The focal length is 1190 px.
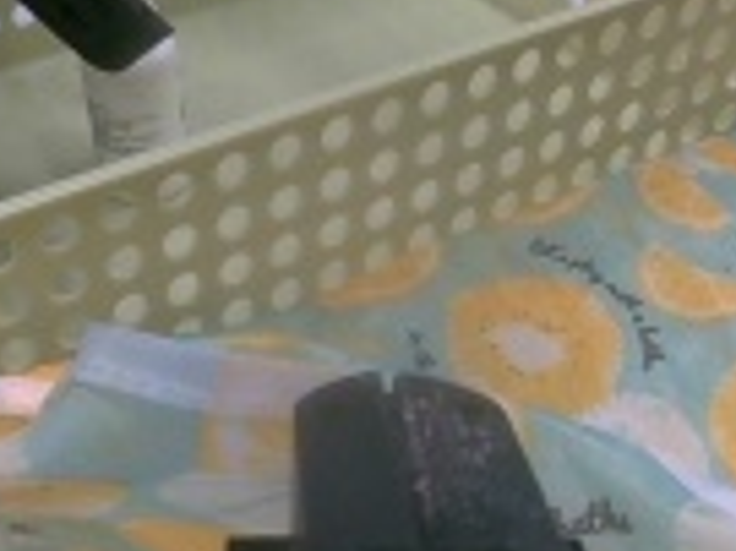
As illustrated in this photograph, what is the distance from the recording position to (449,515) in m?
0.085

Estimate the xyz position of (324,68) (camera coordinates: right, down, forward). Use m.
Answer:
(-0.017, -0.077, 0.458)

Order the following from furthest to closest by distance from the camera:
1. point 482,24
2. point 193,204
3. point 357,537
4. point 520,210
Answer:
point 482,24
point 520,210
point 193,204
point 357,537

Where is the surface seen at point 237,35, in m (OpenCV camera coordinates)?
(-0.053, -0.094, 0.478)

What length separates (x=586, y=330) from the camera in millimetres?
324

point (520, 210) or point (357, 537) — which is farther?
point (520, 210)

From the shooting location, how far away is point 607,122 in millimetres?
352

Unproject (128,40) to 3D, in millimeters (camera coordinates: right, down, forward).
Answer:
(-66, -64, 330)

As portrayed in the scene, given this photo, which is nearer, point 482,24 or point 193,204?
point 193,204

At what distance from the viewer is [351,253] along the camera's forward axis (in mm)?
324

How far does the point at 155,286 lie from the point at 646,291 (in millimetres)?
135

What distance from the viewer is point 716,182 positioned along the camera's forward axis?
358 mm

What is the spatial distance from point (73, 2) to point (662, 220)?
174 mm

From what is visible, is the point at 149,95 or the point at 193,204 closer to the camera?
the point at 193,204

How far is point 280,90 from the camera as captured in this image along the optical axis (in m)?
0.445

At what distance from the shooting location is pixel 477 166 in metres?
0.332

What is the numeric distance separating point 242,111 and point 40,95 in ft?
0.253

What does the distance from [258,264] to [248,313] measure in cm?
1.5

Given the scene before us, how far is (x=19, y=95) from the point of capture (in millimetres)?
442

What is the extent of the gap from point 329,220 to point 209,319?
1.60 inches

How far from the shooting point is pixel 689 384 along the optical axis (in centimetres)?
31.1

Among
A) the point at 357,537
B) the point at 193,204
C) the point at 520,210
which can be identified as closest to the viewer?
the point at 357,537

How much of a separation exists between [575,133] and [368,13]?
167 mm
